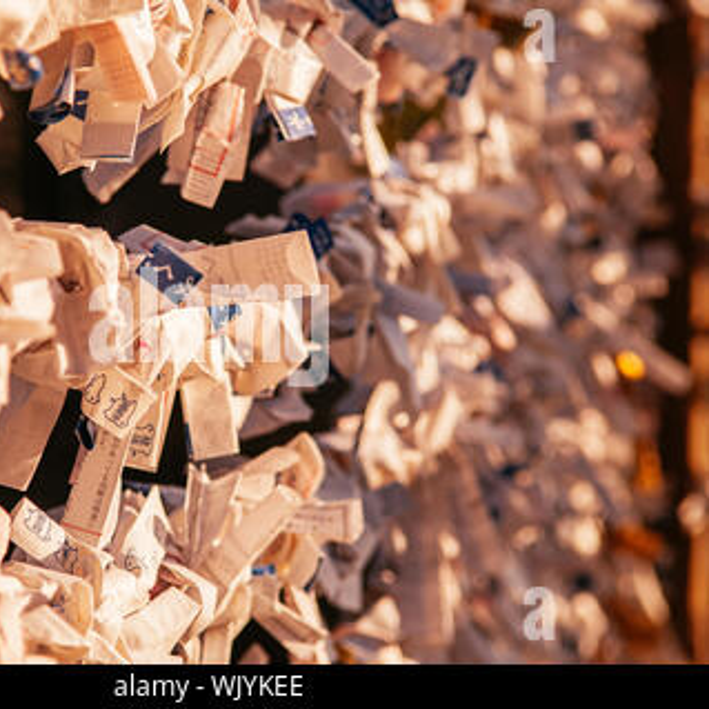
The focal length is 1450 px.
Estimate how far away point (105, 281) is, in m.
0.655
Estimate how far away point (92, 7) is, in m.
0.657
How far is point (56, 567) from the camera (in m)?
0.713
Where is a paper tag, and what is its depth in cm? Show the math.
Pixel: (96, 492)
Endpoints: (85, 541), (110, 434)
Size in pixels = √((110 − 85)² + (541 − 434)²) = 110 px
True size ≈ 5.5 cm
Depth = focal length × true size ÷ size in pixels = 1450 × 5.5 ÷ 110 = 72.5 cm
